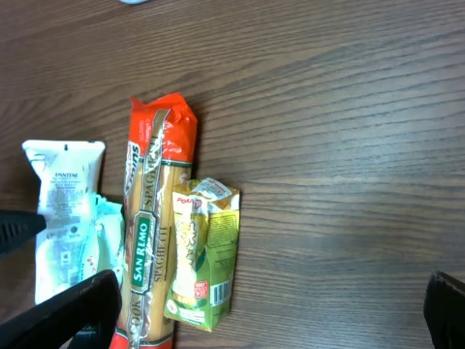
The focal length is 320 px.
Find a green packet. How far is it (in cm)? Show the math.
Position in the image: (206, 202)
Edges: (198, 327), (208, 178)
Apparent size = sqrt((208 - 198)**2 + (327 - 178)**2) = 149 px
Real size ~ 13.6 cm
Distance = focal length * real size / apparent size = 320 * 13.6 / 149 = 29.2 cm
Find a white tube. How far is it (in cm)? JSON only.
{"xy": [66, 161], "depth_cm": 34.3}
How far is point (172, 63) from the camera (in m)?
0.346
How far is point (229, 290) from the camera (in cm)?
30.8
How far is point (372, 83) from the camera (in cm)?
27.8
